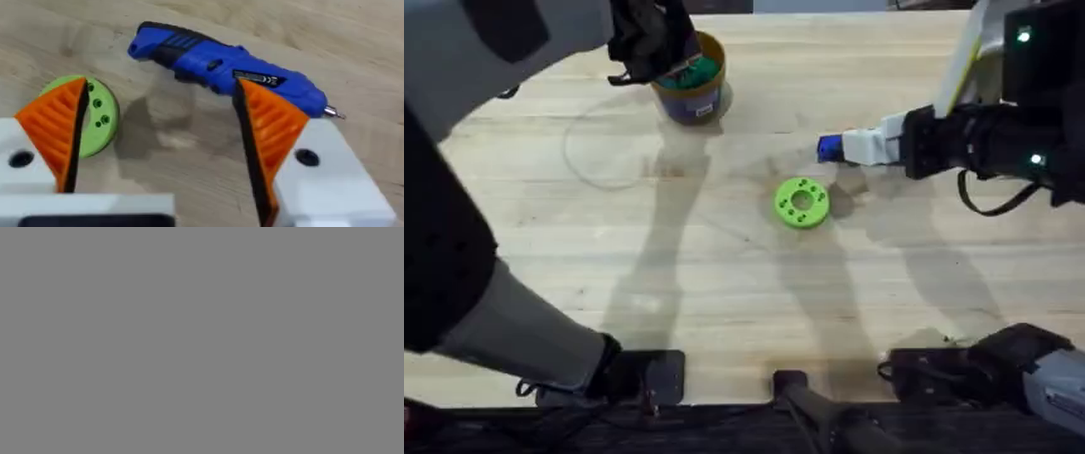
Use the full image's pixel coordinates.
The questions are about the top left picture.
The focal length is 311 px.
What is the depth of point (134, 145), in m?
0.327
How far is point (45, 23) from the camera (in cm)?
36.0
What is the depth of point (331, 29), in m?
0.339
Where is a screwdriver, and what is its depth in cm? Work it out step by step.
Location: (226, 67)
Opposite edges: (133, 38), (327, 101)
Apparent span = sqrt((327 - 133)**2 + (101 - 38)**2) = 204 px
True span ~ 19.1 cm
Depth = focal length * true span / apparent span = 311 * 19.1 / 204 = 29.1 cm
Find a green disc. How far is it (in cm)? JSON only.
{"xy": [95, 114], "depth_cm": 31.7}
